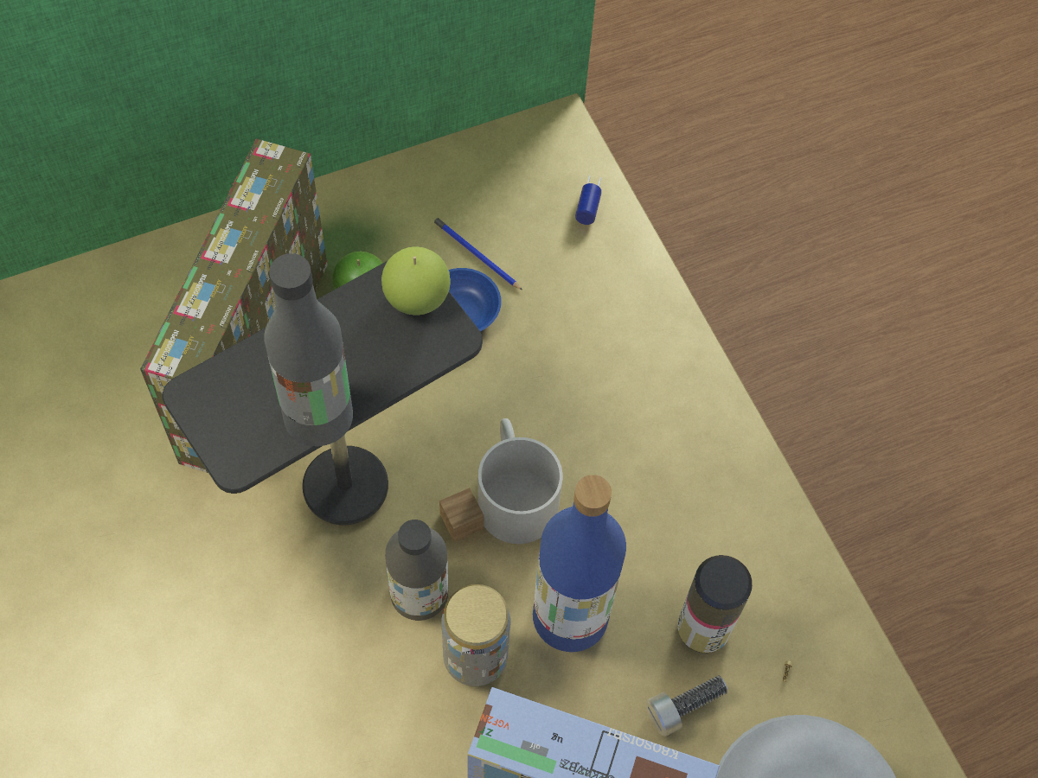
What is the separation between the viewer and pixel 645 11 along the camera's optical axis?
3080 mm

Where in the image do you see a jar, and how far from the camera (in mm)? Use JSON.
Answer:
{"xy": [476, 634], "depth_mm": 1324}

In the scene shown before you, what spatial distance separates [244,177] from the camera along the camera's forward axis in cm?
145.4

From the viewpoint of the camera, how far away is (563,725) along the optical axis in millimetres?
1138

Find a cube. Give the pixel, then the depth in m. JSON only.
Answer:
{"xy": [461, 514], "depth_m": 1.477}

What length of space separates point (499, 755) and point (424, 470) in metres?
0.463

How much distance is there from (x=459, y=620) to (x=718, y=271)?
1.572 metres

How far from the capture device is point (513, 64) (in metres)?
1.682

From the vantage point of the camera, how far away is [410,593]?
4.567 ft

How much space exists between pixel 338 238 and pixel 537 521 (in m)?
0.431

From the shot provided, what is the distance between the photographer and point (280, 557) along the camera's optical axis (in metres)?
1.486

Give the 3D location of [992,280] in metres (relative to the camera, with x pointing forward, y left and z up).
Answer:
(2.789, -0.898, 0.206)

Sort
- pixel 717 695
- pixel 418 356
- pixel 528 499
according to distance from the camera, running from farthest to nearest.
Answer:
pixel 528 499
pixel 717 695
pixel 418 356

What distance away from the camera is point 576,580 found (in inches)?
50.45

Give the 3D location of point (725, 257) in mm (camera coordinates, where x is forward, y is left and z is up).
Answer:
(2796, -392, 251)

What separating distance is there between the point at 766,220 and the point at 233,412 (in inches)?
69.30

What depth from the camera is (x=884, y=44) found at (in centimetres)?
305.8

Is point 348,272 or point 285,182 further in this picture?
point 348,272

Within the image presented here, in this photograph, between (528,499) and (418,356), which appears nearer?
(418,356)
